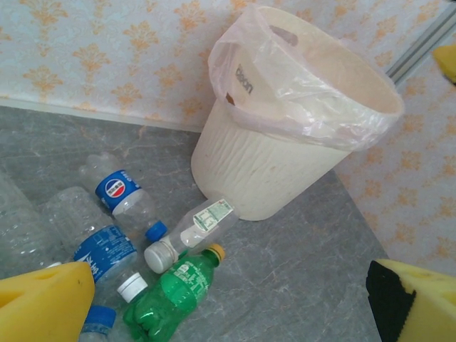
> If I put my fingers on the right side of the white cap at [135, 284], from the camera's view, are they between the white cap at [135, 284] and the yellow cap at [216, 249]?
yes
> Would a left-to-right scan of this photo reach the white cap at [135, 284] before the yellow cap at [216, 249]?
yes
